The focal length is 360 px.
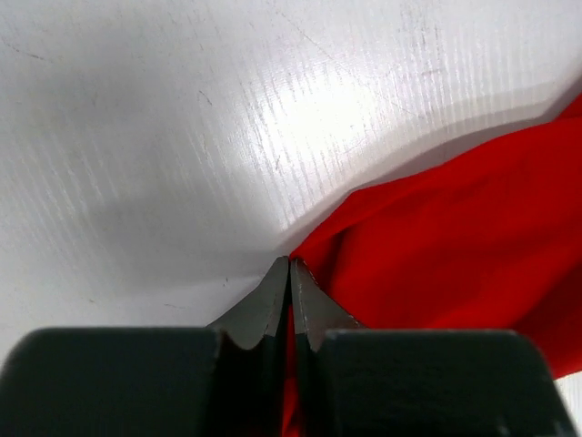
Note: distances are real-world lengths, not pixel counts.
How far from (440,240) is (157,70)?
0.128 metres

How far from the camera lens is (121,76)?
12.0 centimetres

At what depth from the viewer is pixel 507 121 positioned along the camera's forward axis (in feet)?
0.515

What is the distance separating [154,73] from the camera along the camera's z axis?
0.122 metres

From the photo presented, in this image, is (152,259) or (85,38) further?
(152,259)

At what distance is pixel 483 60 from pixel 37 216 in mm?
184

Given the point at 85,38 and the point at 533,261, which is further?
the point at 533,261

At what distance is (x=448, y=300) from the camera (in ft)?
0.489

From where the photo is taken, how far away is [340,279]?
14.7cm

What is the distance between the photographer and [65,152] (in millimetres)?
122

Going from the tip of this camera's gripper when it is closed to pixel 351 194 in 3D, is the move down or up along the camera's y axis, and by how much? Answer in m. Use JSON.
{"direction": "up", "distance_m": 0.030}

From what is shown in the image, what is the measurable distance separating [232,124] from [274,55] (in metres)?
0.029

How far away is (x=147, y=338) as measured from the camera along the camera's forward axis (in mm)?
33

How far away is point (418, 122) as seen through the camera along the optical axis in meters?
0.148

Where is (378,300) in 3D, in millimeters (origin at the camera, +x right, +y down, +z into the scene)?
(36, 32, 150)

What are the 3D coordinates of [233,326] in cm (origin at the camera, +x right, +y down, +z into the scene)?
(-1.3, 2.2, 7.8)

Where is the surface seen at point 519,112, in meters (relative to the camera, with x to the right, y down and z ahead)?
(0.101, -0.050, 0.157)

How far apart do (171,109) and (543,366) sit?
127 mm

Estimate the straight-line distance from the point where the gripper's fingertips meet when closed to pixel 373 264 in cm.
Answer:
3.5

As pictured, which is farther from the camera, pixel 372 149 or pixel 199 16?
pixel 372 149

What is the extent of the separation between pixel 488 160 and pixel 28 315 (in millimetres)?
194

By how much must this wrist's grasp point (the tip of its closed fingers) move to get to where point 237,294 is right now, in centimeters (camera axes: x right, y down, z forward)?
(-2.2, 1.2, 0.1)

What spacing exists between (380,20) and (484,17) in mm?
45

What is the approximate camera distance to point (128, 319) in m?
0.143

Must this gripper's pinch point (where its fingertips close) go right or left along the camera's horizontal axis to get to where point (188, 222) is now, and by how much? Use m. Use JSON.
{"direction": "left", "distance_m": 0.039}
